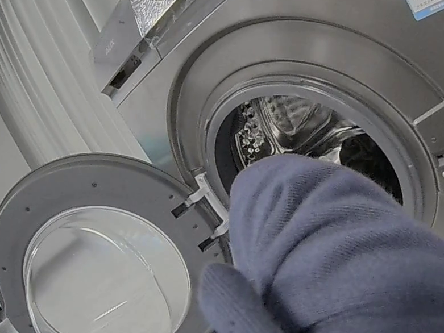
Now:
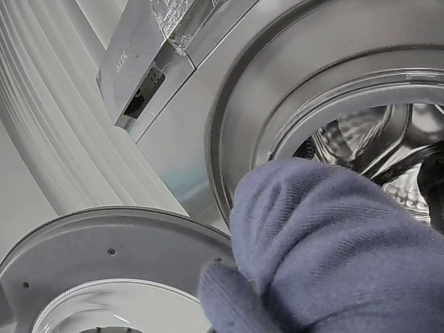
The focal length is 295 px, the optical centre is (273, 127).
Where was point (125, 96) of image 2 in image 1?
[111, 71]
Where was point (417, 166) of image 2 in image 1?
[340, 144]
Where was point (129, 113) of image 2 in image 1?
[113, 84]
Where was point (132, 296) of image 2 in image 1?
[107, 220]
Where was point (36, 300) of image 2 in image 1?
[34, 222]
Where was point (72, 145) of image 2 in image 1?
[53, 105]
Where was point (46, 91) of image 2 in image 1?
[31, 51]
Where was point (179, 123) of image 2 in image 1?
[150, 95]
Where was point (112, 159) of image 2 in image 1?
[92, 120]
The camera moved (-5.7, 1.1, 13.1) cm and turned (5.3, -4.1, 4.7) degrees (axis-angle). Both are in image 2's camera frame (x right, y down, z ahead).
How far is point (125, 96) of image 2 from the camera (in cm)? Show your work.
Match in image 1: (111, 71)
Lens distortion: too large to triangulate
Depth ≈ 35.4 cm
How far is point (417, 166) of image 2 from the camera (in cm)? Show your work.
Match in image 1: (340, 144)
Lens distortion: too large to triangulate
Depth ≈ 51.0 cm
